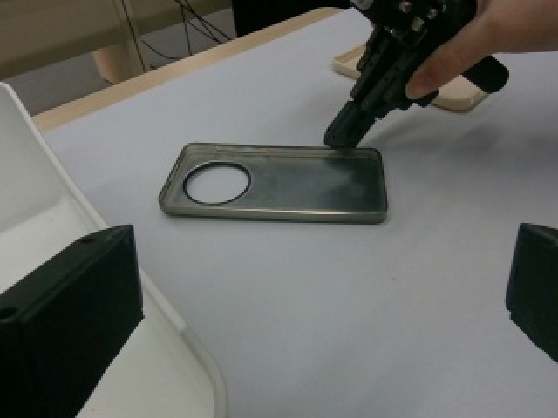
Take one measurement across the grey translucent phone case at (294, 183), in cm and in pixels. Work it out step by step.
True size ≈ 17.2 cm
Edges: (168, 179), (384, 186)
Size in the image = √((384 − 168)² + (186 − 179)²) = 216 px
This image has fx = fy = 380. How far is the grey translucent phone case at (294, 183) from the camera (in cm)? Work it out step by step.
Distance from the camera = focal length × true size / size in the image = 380 × 17.2 / 216 = 30.3 cm
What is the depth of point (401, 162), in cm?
31.2
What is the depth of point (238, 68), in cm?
46.9
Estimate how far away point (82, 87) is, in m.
2.057
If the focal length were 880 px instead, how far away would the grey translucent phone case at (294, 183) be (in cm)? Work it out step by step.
Distance from the camera = focal length × true size / size in the image = 880 × 17.2 / 216 = 70.1 cm
